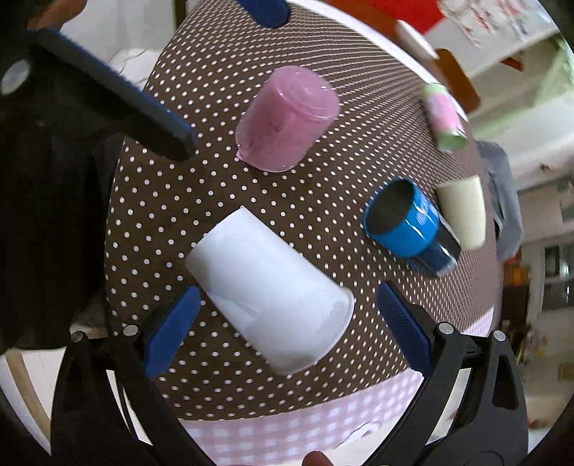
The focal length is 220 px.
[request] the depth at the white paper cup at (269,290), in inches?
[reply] 4.2 inches
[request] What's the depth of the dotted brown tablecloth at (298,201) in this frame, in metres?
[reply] 0.183 metres
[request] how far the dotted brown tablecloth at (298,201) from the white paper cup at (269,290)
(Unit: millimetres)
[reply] 94 millimetres
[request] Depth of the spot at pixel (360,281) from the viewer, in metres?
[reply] 0.194 metres
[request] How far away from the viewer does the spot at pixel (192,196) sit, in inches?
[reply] 5.8 inches
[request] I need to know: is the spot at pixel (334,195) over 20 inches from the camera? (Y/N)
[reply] N
